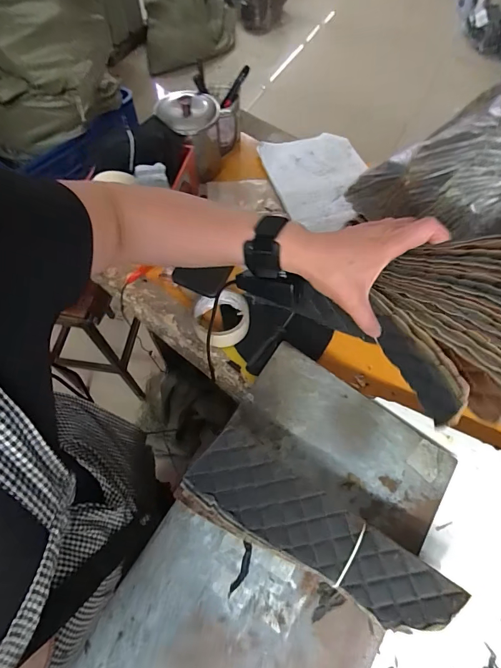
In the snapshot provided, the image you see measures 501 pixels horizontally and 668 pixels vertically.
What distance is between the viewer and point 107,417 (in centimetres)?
46.9

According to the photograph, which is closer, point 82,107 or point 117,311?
point 82,107

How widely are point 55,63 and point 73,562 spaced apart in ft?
4.590

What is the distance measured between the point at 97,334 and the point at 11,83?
902 mm

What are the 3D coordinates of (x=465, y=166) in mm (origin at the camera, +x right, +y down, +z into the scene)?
(261, -203, 472)

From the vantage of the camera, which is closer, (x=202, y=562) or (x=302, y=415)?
(x=202, y=562)

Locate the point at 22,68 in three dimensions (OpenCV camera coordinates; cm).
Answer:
(-68.6, -79.9, 112.8)

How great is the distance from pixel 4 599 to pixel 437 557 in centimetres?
40.5

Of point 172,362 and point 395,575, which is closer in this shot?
point 395,575

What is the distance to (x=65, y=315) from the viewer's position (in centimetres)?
77.8

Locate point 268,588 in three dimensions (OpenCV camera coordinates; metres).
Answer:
(0.019, 0.269, 0.396)

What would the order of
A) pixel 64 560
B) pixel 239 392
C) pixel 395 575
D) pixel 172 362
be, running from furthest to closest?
pixel 172 362
pixel 239 392
pixel 395 575
pixel 64 560

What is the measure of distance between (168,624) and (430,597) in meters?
0.259

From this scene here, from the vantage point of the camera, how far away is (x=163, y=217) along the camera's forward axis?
0.362m

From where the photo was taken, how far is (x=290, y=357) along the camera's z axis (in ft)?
1.661

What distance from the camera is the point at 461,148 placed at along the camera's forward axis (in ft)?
1.595

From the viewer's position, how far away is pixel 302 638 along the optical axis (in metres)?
0.377

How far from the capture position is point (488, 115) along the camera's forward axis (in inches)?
20.02

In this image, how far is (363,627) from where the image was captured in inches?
14.90

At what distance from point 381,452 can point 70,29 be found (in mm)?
1475

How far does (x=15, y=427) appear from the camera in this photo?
20.6 cm

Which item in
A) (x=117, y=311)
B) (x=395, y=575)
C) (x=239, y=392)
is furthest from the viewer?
(x=117, y=311)

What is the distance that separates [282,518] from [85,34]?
147.7cm
